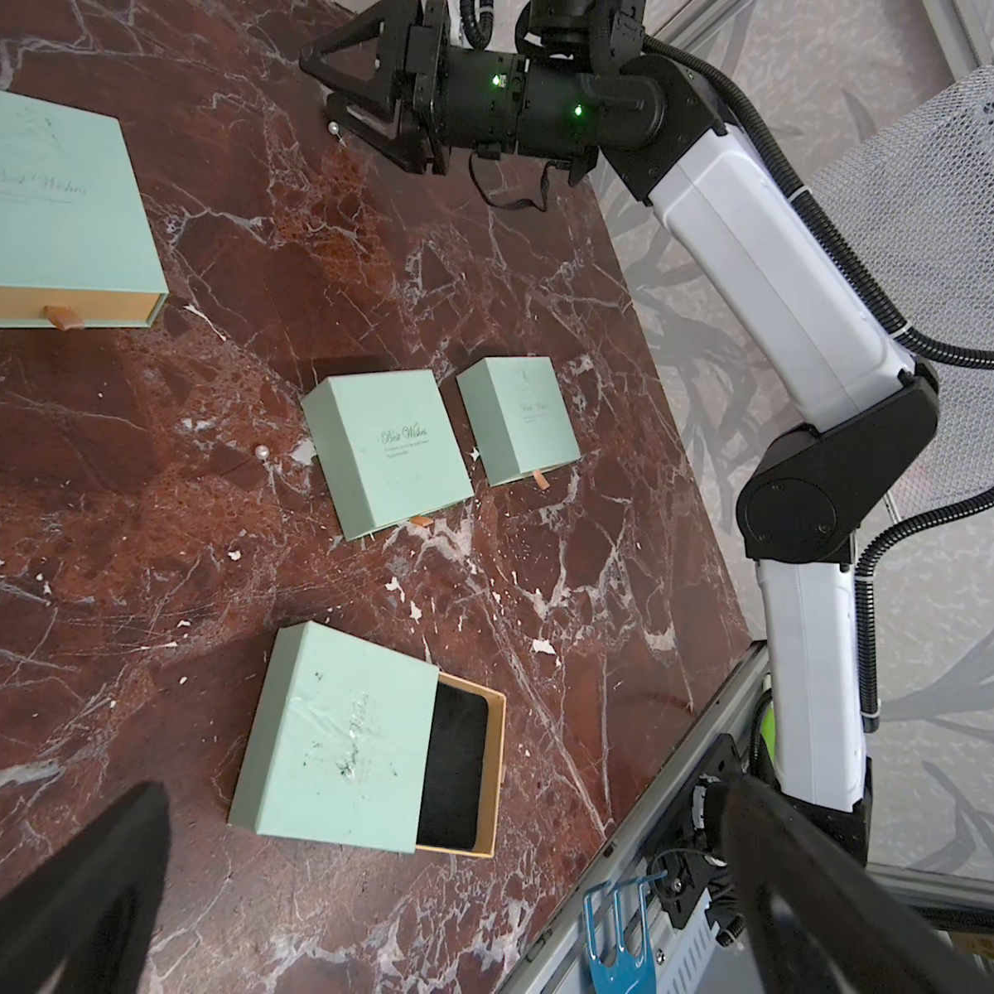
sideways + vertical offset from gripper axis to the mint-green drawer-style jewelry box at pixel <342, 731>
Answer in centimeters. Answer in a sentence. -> The sideways and vertical offset from the gripper's axis to the mint-green drawer-style jewelry box at pixel <342, 731> is 5.2 cm left and 14.0 cm down.
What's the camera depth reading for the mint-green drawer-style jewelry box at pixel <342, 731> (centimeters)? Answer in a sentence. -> The depth of the mint-green drawer-style jewelry box at pixel <342, 731> is 28.3 cm.
